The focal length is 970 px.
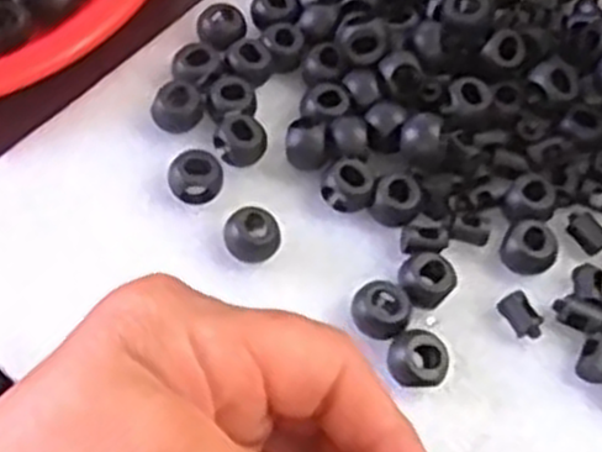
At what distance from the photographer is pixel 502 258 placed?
0.325 m

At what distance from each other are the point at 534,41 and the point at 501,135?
0.043 m

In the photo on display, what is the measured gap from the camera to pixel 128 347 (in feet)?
0.686

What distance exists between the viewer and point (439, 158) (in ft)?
1.088

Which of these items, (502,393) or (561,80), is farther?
(561,80)

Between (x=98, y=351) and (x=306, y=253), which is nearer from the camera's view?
(x=98, y=351)

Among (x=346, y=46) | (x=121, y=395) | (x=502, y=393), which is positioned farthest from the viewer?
(x=346, y=46)

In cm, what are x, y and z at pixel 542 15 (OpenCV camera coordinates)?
(9.2, -8.1, 38.0)

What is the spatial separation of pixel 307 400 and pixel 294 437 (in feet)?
0.084

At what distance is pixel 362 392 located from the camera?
237mm

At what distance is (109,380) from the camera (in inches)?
8.05

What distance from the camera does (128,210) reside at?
1.031 ft

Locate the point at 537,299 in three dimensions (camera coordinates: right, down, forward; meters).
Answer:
(0.074, 0.023, 0.320)

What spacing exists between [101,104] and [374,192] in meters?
0.099

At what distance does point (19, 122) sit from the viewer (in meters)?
0.317

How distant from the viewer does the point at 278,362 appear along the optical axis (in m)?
0.227

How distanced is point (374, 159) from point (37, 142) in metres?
0.114

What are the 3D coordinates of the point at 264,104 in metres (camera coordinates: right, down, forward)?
(-0.013, -0.043, 0.345)

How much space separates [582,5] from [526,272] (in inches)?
4.80

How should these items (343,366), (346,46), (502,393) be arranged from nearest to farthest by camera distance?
(343,366) → (502,393) → (346,46)

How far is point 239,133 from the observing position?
32.4cm

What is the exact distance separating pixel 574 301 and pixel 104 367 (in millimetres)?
169

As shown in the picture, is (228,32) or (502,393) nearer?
(502,393)
